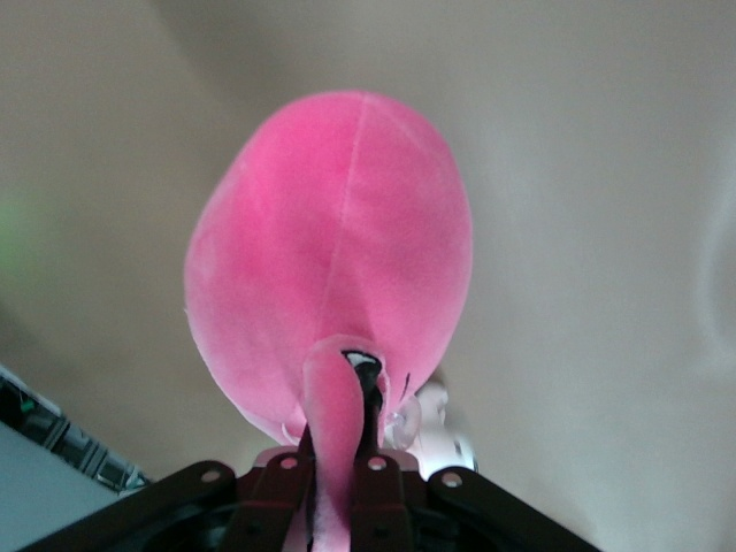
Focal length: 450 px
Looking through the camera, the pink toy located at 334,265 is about 6.6 inches away.
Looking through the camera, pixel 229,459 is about 34.8 inches away.
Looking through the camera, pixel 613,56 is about 15.6 inches away.
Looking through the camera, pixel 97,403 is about 30.8 inches away.
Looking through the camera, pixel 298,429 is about 6.7 inches away.
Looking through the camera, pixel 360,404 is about 5.6 inches away.
